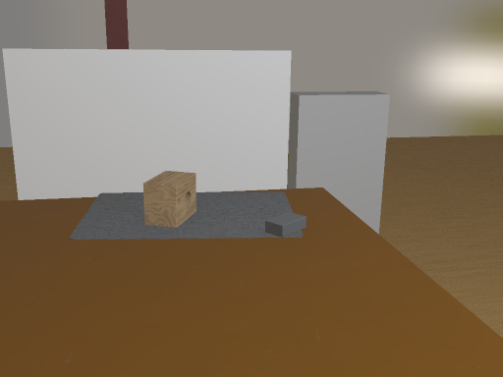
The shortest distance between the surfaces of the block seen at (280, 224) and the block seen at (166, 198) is 0.15 meters.
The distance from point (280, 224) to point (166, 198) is 0.20 meters.
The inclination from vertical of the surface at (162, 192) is 0°.
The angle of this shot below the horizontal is 16°.
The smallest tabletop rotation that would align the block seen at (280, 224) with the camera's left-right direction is 48°.
